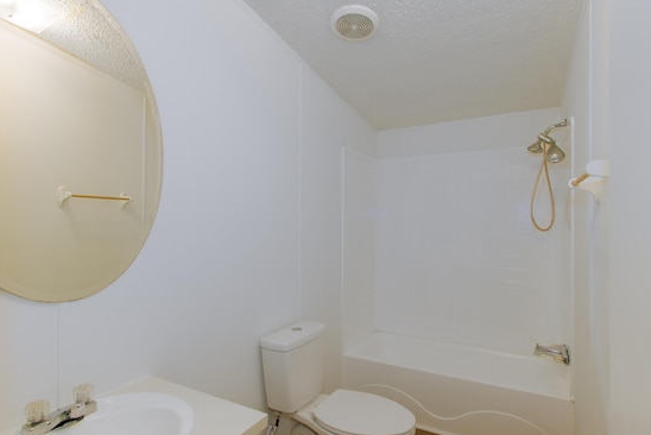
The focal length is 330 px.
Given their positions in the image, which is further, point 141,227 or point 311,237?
point 311,237

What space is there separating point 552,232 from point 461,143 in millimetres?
965

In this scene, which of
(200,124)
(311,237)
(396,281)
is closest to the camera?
(200,124)

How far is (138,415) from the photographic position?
900mm

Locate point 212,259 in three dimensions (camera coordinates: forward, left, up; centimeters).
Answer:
(135, 46, -17)

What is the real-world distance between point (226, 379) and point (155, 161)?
0.94 metres

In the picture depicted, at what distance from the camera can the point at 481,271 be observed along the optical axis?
2.65 metres

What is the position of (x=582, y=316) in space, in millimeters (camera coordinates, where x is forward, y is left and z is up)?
(1565, -1218, -470)

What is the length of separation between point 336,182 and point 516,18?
1.34m

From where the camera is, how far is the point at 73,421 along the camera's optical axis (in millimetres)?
810

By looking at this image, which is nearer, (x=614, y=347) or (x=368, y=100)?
(x=614, y=347)

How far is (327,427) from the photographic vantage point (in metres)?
1.52

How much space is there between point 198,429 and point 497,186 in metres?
2.58

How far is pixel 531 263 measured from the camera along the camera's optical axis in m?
2.49

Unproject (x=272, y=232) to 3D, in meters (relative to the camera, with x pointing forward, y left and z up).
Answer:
(1.71, 0.27, -0.08)

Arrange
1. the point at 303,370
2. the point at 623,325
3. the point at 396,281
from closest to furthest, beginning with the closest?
the point at 623,325 → the point at 303,370 → the point at 396,281

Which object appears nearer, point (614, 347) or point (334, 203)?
point (614, 347)

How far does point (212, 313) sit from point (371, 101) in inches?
72.8

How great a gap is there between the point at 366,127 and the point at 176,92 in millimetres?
1909

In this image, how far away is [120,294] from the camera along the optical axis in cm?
103

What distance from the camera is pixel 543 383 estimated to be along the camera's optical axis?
2.18 m

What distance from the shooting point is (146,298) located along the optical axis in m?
1.10

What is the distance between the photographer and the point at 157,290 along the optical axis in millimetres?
1135
